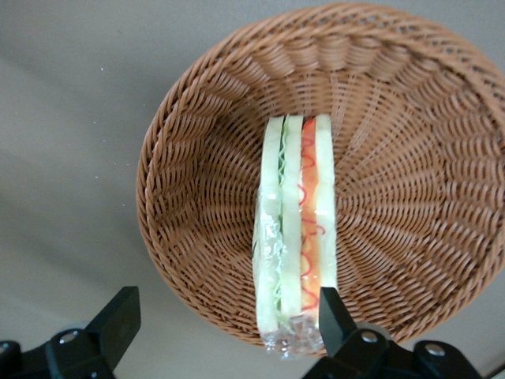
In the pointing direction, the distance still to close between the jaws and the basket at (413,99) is 9.0 centimetres.
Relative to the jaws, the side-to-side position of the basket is 13.5 centimetres to the right.
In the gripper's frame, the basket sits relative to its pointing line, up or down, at 11.2 centimetres up.
